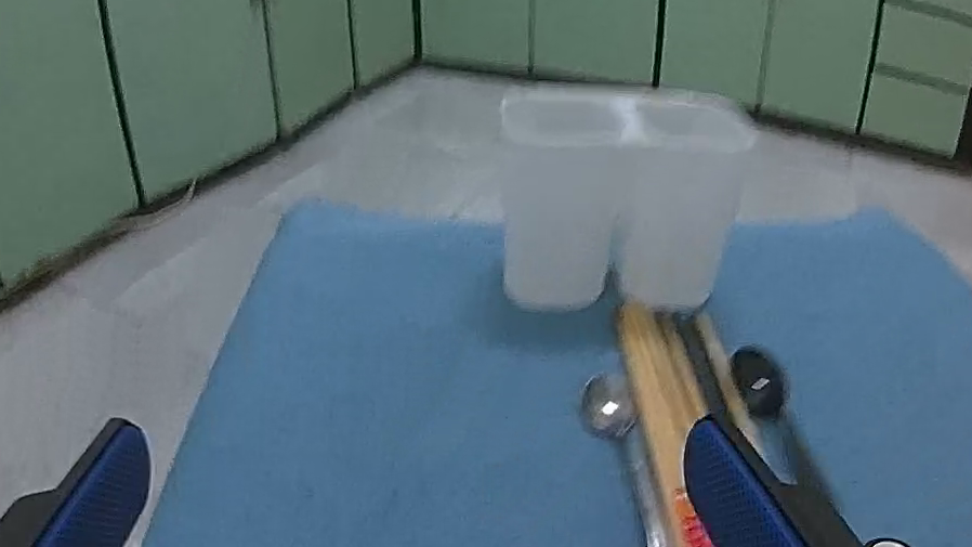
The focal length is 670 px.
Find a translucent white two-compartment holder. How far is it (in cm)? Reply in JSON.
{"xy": [618, 206], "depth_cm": 37.5}
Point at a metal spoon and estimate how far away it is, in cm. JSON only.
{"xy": [609, 408], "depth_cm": 33.0}
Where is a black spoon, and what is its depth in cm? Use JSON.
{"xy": [757, 379], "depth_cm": 33.1}
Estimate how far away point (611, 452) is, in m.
0.32
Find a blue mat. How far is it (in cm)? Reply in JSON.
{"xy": [396, 520], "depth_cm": 28.6}
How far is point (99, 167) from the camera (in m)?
1.40
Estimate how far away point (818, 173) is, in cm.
169.0
